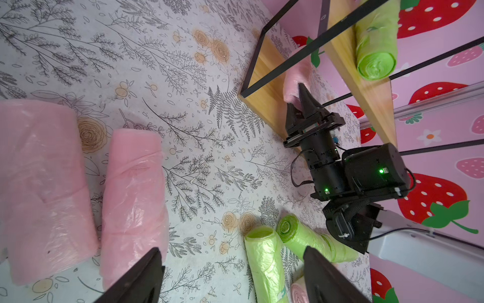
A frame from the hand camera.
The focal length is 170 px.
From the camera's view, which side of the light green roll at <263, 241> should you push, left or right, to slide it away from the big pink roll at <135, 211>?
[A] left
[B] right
A
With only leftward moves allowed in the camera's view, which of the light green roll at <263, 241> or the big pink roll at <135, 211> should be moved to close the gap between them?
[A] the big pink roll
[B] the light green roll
B
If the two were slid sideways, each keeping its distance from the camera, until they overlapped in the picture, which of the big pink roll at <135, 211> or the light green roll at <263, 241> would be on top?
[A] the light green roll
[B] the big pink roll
B
